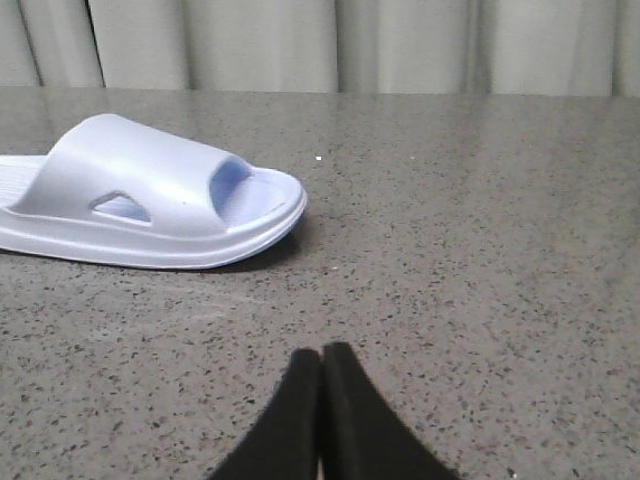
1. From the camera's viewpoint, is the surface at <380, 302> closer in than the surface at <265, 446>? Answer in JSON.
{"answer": false}
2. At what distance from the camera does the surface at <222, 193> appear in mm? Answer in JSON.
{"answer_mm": 303}
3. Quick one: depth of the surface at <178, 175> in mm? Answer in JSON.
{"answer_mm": 282}
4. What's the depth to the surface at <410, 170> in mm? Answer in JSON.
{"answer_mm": 402}
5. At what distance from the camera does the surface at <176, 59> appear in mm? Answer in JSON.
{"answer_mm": 599}
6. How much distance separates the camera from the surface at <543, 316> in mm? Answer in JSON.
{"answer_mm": 247}
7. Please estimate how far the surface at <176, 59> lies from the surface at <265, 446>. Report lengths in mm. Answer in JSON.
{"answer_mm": 588}
